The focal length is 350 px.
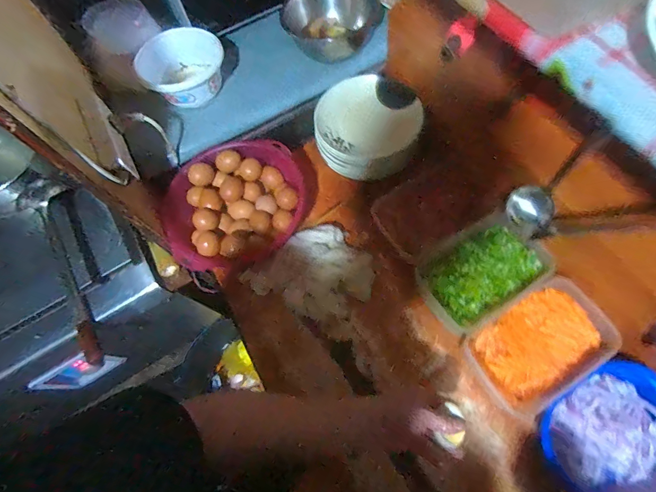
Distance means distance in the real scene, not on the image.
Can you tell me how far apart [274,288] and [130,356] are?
1.780ft

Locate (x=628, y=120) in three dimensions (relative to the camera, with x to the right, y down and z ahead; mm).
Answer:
(237, -100, 262)

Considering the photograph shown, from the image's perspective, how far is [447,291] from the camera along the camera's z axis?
0.630 meters

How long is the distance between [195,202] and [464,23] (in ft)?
1.834

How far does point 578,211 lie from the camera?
487 millimetres

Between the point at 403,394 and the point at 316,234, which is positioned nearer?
the point at 403,394

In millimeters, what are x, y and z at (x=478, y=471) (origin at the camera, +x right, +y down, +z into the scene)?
(244, 364, 536)

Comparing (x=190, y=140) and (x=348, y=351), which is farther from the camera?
(x=190, y=140)

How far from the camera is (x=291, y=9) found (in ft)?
2.555

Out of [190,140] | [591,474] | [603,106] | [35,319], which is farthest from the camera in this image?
[35,319]

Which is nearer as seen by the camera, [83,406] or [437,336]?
[437,336]

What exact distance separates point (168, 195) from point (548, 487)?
82.8 centimetres

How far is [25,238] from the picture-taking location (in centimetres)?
84.9

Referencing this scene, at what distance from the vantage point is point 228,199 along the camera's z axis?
2.256ft

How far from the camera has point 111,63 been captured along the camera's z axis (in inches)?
30.18

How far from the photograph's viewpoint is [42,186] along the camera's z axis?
2.752 ft

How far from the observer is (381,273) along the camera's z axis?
0.671 m

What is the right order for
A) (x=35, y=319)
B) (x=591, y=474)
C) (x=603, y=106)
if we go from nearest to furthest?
1. (x=603, y=106)
2. (x=591, y=474)
3. (x=35, y=319)

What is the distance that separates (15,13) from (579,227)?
989mm

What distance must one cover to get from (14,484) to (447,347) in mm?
925

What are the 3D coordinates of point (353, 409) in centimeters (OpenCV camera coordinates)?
(4.7, 29.6, 61.7)

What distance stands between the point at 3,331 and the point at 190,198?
528 millimetres

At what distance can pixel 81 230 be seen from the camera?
0.844 metres
